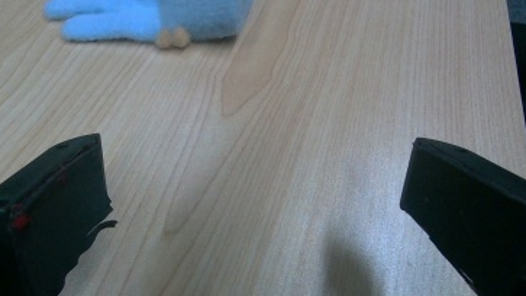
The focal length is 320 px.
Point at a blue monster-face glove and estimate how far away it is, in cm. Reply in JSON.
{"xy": [165, 3], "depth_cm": 17.8}
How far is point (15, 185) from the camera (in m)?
0.06
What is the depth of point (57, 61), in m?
0.17
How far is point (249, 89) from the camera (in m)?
0.16
